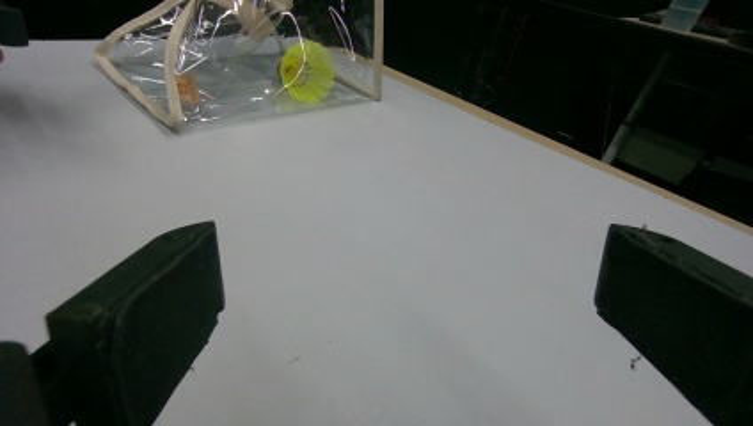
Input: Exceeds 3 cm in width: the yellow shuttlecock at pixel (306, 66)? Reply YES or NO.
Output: YES
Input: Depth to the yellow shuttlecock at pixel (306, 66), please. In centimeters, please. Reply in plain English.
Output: It's roughly 44.6 cm from the lens.
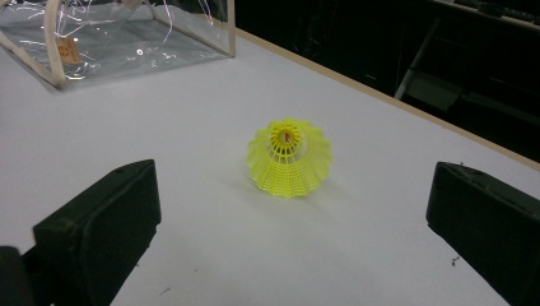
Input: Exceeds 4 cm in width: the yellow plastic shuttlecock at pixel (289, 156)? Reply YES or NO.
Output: YES
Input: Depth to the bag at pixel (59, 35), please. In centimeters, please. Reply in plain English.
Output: It's roughly 29.4 cm from the lens.
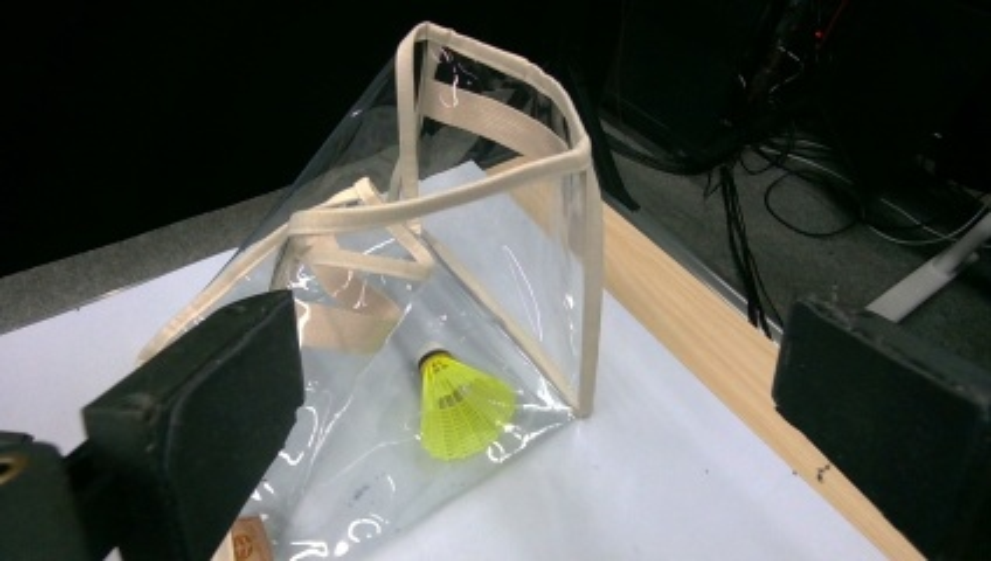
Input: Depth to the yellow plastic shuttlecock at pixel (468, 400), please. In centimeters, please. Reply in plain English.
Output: It's roughly 33.6 cm from the lens.
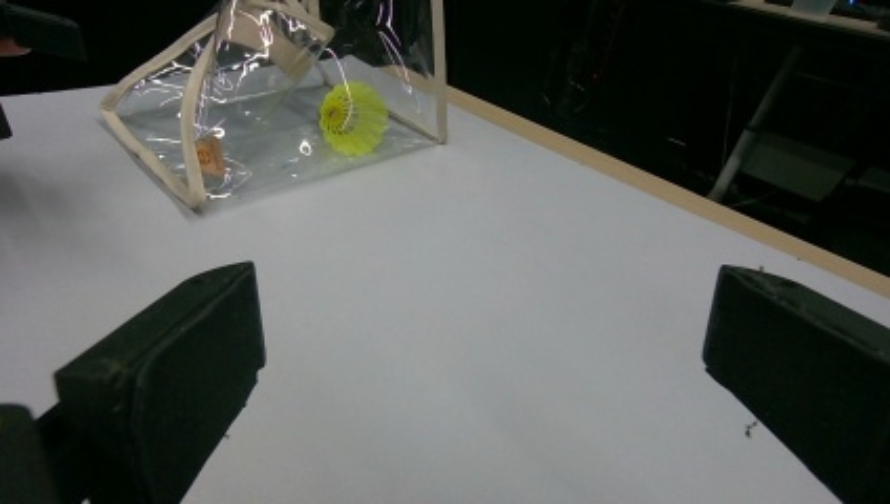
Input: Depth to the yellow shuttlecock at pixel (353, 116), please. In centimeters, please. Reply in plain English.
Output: It's roughly 43.5 cm from the lens.
